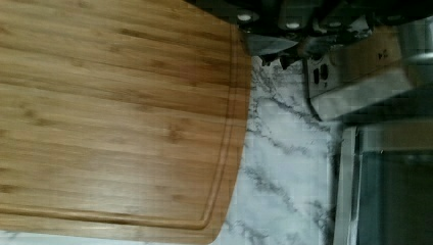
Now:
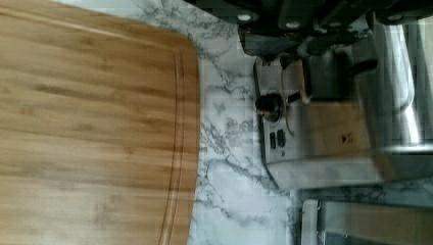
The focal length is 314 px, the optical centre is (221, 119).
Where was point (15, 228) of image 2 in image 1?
[110, 138]
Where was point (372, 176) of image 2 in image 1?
[404, 86]
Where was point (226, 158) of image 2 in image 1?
[273, 96]
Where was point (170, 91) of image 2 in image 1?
[225, 35]
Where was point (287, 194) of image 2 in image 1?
[327, 129]
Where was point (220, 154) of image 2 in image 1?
[267, 93]
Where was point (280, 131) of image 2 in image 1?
[323, 65]
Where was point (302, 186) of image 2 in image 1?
[342, 111]
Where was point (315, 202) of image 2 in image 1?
[353, 128]
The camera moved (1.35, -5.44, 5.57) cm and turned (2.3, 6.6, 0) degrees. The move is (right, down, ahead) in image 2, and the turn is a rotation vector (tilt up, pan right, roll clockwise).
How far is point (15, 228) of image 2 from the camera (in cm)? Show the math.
Match in image 1: (110, 138)
Lens distortion: small
With the camera's turn undone = (110, 138) rotated by (-2.3, -6.6, 0) degrees = (67, 152)
Shift in y = 152 - 228 = -76 px
Pixels from centre = 152 - 119 = 33 px
Depth = (focal length * move down - pixels from centre * move ahead) / shift = (314 * (-5.44) - 33 * 5.57) / (-76) = (-1708.16 - 183.81) / (-76) = -1891.97 / (-76) = 24.9 cm
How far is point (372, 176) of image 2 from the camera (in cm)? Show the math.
Match in image 1: (404, 86)
Lens distortion: small
With the camera's turn undone = (404, 86) rotated by (-2.3, -6.6, 0) degrees = (358, 100)
Shift in y = 100 - 176 = -76 px
Pixels from centre = 100 - 119 = -19 px
Depth = (focal length * move down - pixels from centre * move ahead) / shift = (314 * (-5.44) - (-19) * 5.57) / (-76) = (-1708.16 - (-105.83)) / (-76) = -1602.33 / (-76) = 21.1 cm
